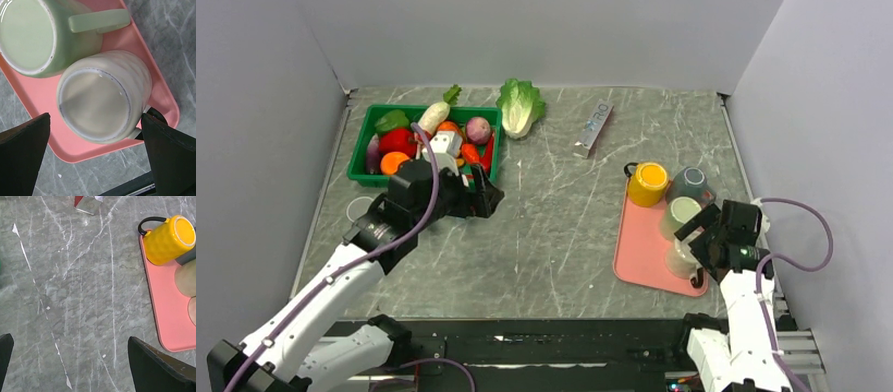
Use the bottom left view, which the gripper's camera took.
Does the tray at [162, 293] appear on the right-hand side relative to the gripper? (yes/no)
yes
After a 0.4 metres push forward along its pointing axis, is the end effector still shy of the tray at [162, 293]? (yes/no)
no
